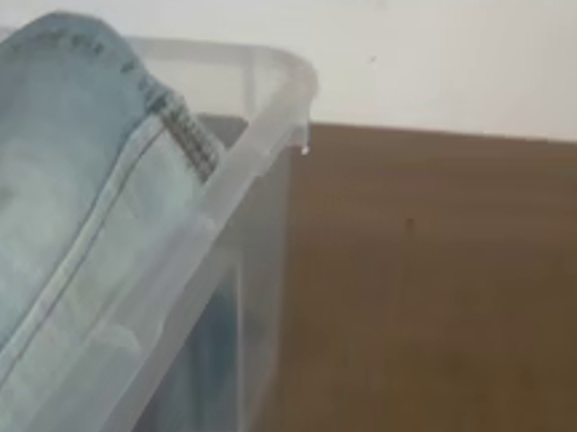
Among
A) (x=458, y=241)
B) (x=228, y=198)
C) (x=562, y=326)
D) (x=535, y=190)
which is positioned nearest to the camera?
(x=228, y=198)

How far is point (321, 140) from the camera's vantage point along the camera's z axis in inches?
24.17

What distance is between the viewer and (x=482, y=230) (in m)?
0.50

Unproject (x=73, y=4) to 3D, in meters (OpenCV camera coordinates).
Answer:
(-0.147, -0.149, 0.641)

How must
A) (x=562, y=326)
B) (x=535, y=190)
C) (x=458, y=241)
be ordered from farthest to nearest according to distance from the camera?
(x=535, y=190) > (x=458, y=241) > (x=562, y=326)

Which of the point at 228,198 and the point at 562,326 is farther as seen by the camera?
the point at 562,326

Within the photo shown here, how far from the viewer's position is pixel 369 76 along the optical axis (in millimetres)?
615

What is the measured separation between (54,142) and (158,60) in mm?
114

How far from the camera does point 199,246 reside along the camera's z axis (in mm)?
225

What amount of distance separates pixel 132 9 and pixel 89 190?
0.40 metres

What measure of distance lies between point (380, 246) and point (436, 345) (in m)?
0.09

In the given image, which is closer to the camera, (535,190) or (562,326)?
(562,326)

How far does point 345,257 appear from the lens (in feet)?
1.56

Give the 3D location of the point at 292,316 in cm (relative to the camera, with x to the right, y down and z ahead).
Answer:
(0.4, 4.9, 43.1)

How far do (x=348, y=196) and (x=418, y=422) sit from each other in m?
0.21

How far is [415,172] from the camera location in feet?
1.86

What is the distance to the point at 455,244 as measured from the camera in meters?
0.49

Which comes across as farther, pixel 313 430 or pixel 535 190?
pixel 535 190

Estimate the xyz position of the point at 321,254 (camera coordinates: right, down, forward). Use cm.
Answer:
(2.0, 2.1, 48.0)

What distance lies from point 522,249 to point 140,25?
322 mm

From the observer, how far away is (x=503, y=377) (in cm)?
38.2

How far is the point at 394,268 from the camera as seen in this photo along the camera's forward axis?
46.6 centimetres

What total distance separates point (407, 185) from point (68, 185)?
32.6 cm
